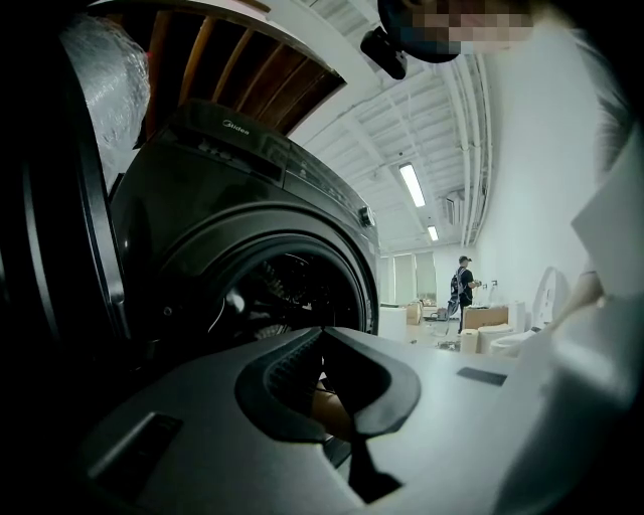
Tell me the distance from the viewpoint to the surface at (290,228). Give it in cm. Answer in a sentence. The distance between the lens and the surface at (290,228) is 23.7 cm.
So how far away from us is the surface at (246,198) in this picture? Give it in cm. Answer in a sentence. From the lens, the surface at (246,198) is about 18.2 cm away.
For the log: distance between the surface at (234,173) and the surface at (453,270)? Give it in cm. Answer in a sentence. The distance from the surface at (234,173) to the surface at (453,270) is 603.0 cm.
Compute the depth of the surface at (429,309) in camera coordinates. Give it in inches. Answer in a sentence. The surface at (429,309) is at a depth of 176.3 in.
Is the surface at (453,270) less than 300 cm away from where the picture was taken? no
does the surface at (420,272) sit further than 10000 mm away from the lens no
